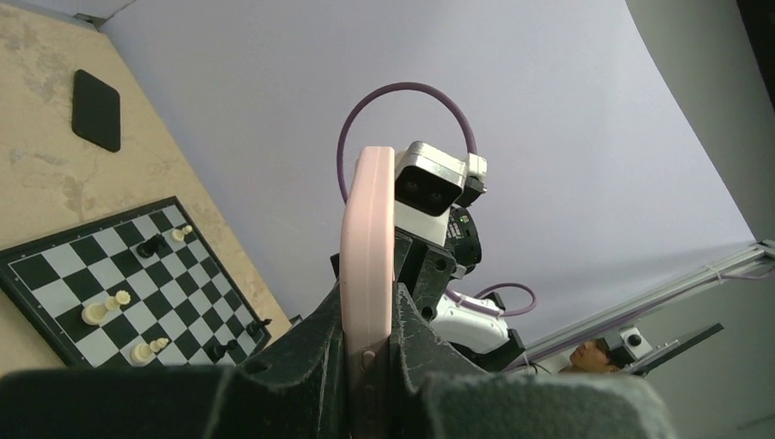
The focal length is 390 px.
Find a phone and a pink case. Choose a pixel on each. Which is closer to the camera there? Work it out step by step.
Phone: pixel (95, 96), depth ≈ 65.7 cm
Pink case: pixel (366, 224), depth ≈ 9.2 cm
Depths: 9.2 < 65.7
Closer to the camera: pink case
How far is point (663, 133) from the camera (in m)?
0.760
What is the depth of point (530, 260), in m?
0.827
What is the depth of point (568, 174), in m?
0.790
